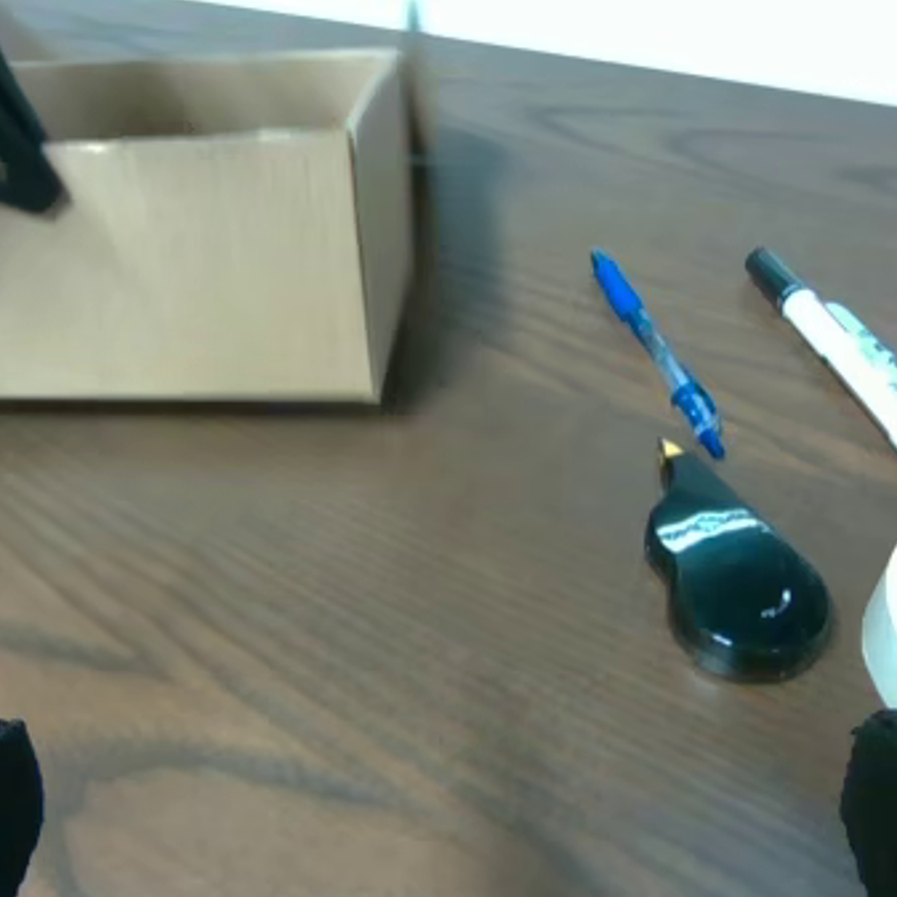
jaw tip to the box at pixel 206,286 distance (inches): 10
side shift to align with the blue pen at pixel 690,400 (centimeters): right by 10
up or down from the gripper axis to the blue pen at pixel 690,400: down
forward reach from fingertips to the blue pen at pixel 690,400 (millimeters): 241
